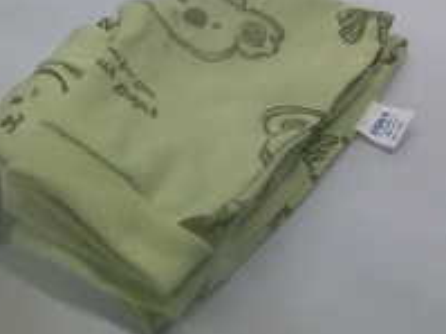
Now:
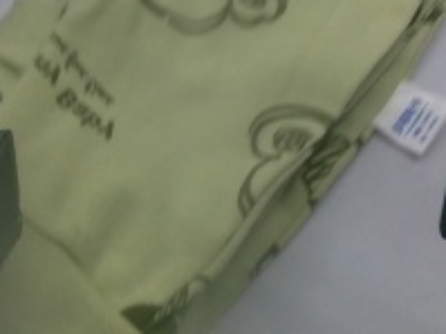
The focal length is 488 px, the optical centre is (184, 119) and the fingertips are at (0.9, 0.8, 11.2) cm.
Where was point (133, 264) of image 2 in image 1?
[181, 195]
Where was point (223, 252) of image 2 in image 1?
[252, 187]
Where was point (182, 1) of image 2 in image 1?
[201, 39]
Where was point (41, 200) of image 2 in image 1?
[110, 146]
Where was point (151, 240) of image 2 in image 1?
[194, 181]
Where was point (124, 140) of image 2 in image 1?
[166, 120]
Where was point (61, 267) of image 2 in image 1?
[127, 192]
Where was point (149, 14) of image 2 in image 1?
[176, 45]
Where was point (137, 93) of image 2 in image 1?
[172, 93]
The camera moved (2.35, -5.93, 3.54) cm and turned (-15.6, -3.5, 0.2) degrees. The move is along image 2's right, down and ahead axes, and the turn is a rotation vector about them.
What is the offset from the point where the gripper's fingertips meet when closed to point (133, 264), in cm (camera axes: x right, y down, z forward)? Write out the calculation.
Same point in image 1: (181, 195)
Lens distortion: small
Without the rotation = (181, 195) rotated by (15.6, 3.5, -0.2) degrees = (211, 61)
Parallax in y = 61 − 264 = -203 px
Pixels from centre = 61 − 119 = -58 px
Depth = (focal length × move down − pixels from centre × move ahead) / parallax = (488 × (-5.93) − (-58) × 3.54) / (-203) = (-2893.84 − (-205.32)) / (-203) = -2688.52 / (-203) = 13.2 cm
Right of the camera = (x − centre x) × depth / focal length = (133 − 184) × 13.2 / 488 = -1.4 cm
Down from the camera = (y − centre y) × depth / focal length = (264 − 119) × 13.2 / 488 = 3.9 cm
From the fingertips = (right, down, depth) − fingertips = (-1.4, 3.9, 13.2) − (0.9, 0.8, 11.2) = (-2.3, 3.1, 2.0) cm
If I closed now, would that point be between the fingertips? no
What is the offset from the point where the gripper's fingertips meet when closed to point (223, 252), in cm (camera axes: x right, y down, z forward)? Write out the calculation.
Same point in image 1: (252, 187)
Lens distortion: small
Without the rotation = (252, 187) rotated by (15.6, 3.5, -0.2) degrees = (283, 53)
Parallax in y = 53 − 252 = -199 px
Pixels from centre = 53 − 119 = -66 px
Depth = (focal length × move down − pixels from centre × move ahead) / parallax = (488 × (-5.93) − (-66) × 3.54) / (-199) = (-2893.84 − (-233.64)) / (-199) = -2660.2 / (-199) = 13.4 cm
Right of the camera = (x − centre x) × depth / focal length = (223 − 184) × 13.4 / 488 = 1.1 cm
Down from the camera = (y − centre y) × depth / focal length = (252 − 119) × 13.4 / 488 = 3.7 cm
From the fingertips = (right, down, depth) − fingertips = (1.1, 3.7, 13.4) − (0.9, 0.8, 11.2) = (0.2, 2.9, 2.2) cm
If I closed now, would that point be between the fingertips? no
